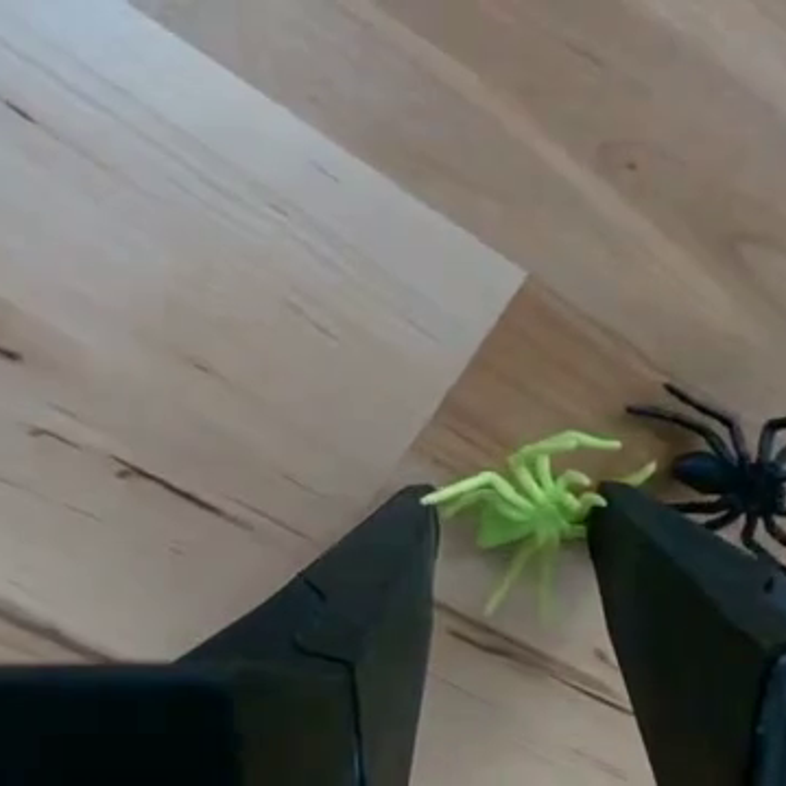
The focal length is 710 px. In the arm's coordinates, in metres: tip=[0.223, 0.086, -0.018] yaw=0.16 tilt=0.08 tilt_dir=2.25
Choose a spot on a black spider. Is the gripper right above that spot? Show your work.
Black spider: at (749, 474)
Spot straight below the gripper: (523, 513)
Error right in the picture: about 0.033 m
Error up in the picture: about 0.008 m
Picture right, in the arm's axes = (cos(yaw), sin(yaw)) = (cos(0.16), sin(0.16)) = (0.987, 0.159)
Picture up, in the arm's axes = (-sin(yaw), cos(yaw)) = (-0.159, 0.987)
Move = error right * picture right + error up * picture up = 0.033 * (0.987, 0.159) + 0.008 * (-0.159, 0.987) = (0.031, 0.013) m
New position = tip + move = (0.223, 0.086) + (0.031, 0.013) = (0.254, 0.099) m
Distance to move = sqrt(0.031^2 + 0.013^2) = 0.034 m
Lined up (within 0.02 m)? 0.034 >= 0.02, so no
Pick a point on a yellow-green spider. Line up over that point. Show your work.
Yellow-green spider: at (536, 501)
Spot straight below the gripper: (523, 513)
Error right in the picture: about 0.001 m
Error up in the picture: about 0.003 m
Picture right, in the arm's axes = (cos(yaw), sin(yaw)) = (cos(0.16), sin(0.16)) = (0.987, 0.159)
Picture up, in the arm's axes = (-sin(yaw), cos(yaw)) = (-0.159, 0.987)
Move = error right * picture right + error up * picture up = 0.001 * (0.987, 0.159) + 0.003 * (-0.159, 0.987) = (0.001, 0.003) m
New position = tip + move = (0.223, 0.086) + (0.001, 0.003) = (0.224, 0.089) m
Distance to move = sqrt(0.001^2 + 0.003^2) = 0.003 m
Lined up before the move (within 0.02 m)? 0.003 < 0.02, so yes
